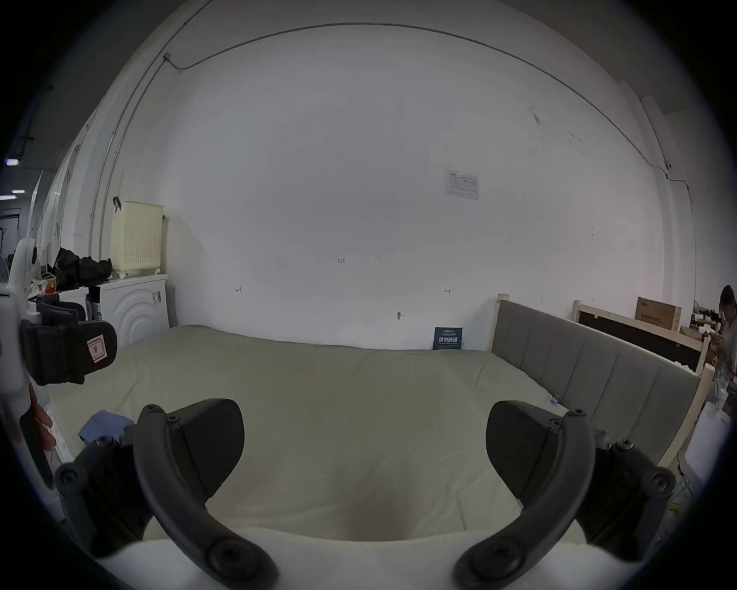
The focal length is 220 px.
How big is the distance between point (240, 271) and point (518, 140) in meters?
2.07

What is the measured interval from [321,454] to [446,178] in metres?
1.38

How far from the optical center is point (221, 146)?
103.5cm

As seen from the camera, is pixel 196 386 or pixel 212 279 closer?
pixel 196 386

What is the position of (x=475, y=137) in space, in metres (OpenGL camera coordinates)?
(0.684, 1.014, -1.055)

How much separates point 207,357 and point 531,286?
6.207 feet

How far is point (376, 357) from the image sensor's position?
1040 millimetres

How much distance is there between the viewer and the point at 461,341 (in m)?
1.22

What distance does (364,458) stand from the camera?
0.43 meters

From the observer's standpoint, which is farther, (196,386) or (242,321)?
(242,321)

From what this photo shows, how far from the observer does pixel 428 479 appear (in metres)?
0.36

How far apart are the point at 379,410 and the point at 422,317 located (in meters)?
0.68

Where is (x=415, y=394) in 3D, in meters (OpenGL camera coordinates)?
(0.167, -0.352, -0.718)

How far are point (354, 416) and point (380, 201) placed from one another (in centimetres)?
102.7

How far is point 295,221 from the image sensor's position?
1.13m

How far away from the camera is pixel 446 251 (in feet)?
3.80

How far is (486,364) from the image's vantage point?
3.056ft

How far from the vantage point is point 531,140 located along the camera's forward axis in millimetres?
1040

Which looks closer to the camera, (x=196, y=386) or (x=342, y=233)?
(x=196, y=386)

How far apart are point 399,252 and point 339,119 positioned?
90.9cm

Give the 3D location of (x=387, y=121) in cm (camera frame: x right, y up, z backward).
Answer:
(11.1, 104.8, -104.2)
